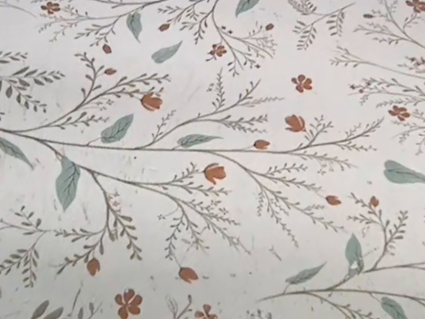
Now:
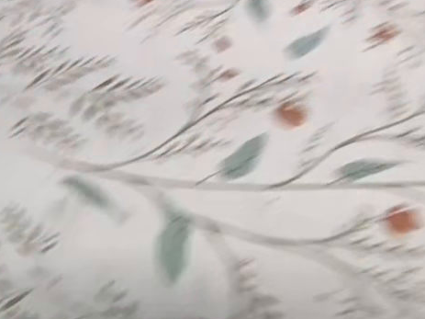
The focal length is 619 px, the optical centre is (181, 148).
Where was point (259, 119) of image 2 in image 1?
[129, 103]
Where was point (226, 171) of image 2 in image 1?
[105, 137]
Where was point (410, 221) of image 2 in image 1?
[218, 173]
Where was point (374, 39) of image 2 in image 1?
[211, 53]
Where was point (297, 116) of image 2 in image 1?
[155, 103]
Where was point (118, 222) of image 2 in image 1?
[30, 168]
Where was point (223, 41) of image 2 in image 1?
[107, 47]
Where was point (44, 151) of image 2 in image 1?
out of view
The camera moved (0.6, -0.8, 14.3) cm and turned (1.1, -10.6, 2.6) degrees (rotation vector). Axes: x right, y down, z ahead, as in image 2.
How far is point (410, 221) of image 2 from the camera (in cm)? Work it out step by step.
In image 1: (218, 173)
Lens distortion: small, but non-square pixels can throw off triangulation
Depth ≈ 26.4 cm
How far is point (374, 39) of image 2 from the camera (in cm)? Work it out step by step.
In image 1: (211, 53)
Lens distortion: small, but non-square pixels can throw off triangulation
Depth ≈ 33.3 cm
